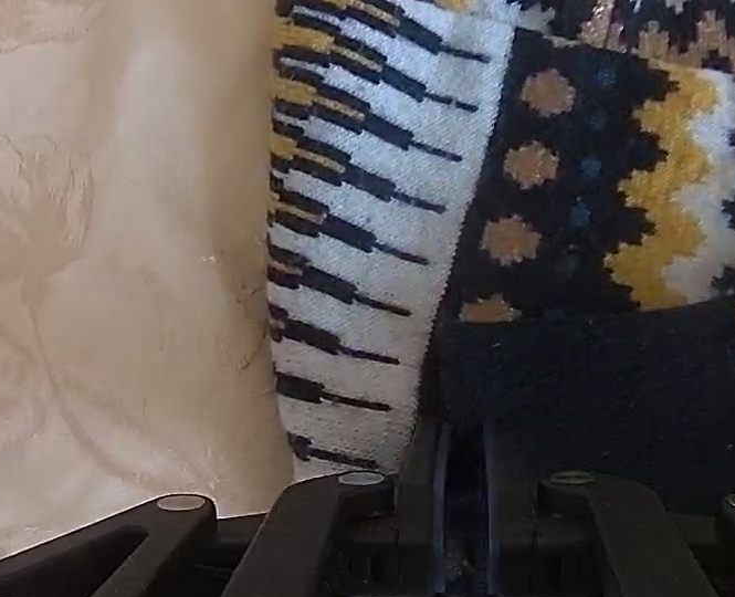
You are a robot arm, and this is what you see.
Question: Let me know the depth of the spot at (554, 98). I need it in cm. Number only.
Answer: 18.3

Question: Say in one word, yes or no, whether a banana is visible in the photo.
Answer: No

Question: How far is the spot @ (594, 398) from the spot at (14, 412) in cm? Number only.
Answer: 13.0

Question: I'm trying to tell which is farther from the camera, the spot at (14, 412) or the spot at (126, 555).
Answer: spot at (14, 412)

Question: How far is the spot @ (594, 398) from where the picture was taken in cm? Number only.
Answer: 16.2

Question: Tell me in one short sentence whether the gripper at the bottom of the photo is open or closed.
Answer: The gripper looks closed or nearly closed.

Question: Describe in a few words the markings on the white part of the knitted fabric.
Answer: Dark, stepped, tapering stripes

